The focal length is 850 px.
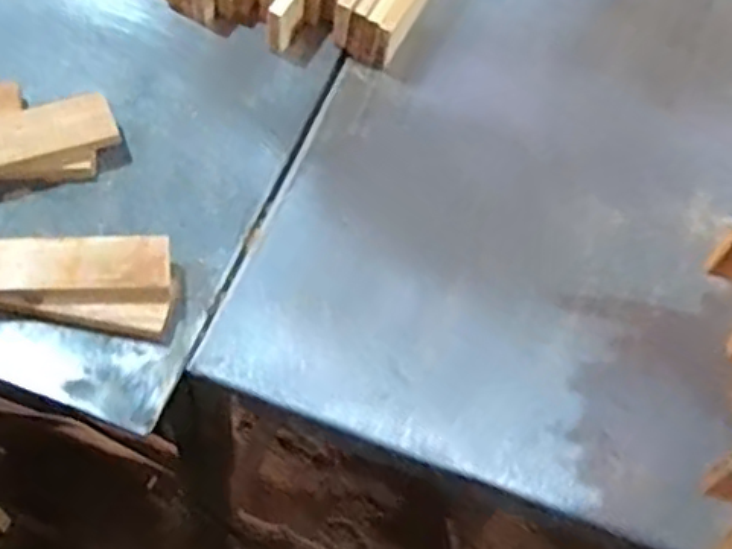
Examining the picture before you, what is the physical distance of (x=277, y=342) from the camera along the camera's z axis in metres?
0.904

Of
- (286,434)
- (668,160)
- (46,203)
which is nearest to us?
(46,203)

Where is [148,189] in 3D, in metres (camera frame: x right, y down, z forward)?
(-0.263, -0.103, 1.013)

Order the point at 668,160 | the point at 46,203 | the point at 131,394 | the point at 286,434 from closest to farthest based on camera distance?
the point at 131,394
the point at 46,203
the point at 668,160
the point at 286,434

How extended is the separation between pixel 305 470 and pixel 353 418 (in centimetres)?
65.4

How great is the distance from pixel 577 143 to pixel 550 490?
46.0cm

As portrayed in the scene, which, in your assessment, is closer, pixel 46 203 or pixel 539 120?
pixel 46 203

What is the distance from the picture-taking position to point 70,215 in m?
0.974

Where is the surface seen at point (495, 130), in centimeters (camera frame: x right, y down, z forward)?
(15.7, -18.0, 112.4)

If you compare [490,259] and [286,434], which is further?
[286,434]

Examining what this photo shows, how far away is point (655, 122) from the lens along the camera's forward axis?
3.757 ft

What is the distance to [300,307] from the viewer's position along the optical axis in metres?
0.934

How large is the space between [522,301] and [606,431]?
0.168 m

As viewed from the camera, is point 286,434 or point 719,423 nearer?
point 719,423

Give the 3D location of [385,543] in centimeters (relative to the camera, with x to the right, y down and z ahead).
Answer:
(3.3, 46.7, 147.8)

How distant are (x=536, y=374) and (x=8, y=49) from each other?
2.533 feet

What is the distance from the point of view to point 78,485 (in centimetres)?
128.5

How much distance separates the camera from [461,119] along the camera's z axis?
113.0 centimetres

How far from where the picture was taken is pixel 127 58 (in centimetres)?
111.6

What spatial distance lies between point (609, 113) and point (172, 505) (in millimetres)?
864

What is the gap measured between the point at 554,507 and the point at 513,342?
0.182 m

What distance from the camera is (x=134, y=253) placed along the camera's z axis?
89.0 cm

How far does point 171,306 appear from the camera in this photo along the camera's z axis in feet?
2.918
